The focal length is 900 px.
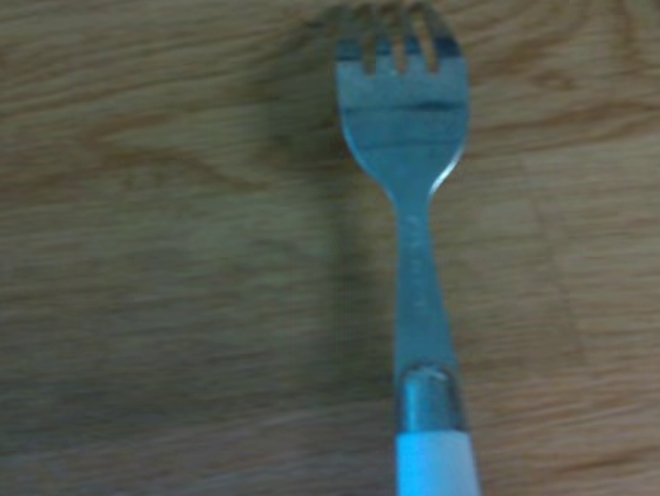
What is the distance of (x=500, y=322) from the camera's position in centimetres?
19.5

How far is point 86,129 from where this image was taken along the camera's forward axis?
21.4 centimetres

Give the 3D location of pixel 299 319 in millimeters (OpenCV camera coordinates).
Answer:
(-7, 15, 195)

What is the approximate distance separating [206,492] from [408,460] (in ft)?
0.145

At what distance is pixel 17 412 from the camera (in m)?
0.184

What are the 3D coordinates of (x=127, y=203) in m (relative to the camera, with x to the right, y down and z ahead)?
(-0.046, -0.010, 0.206)

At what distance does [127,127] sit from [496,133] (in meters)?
0.088

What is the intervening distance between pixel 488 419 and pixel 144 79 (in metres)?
0.114

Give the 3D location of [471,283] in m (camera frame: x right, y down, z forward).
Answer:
(0.031, 0.008, 0.199)

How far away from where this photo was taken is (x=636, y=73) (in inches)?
8.81

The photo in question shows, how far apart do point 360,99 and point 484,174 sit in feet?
0.115

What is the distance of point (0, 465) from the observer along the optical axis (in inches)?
7.07

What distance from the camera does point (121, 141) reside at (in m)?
0.213

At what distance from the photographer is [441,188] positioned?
20.9 centimetres

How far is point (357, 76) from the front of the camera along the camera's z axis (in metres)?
0.203

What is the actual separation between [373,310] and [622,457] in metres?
0.057

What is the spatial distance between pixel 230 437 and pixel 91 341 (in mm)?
37

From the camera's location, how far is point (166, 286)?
197 mm
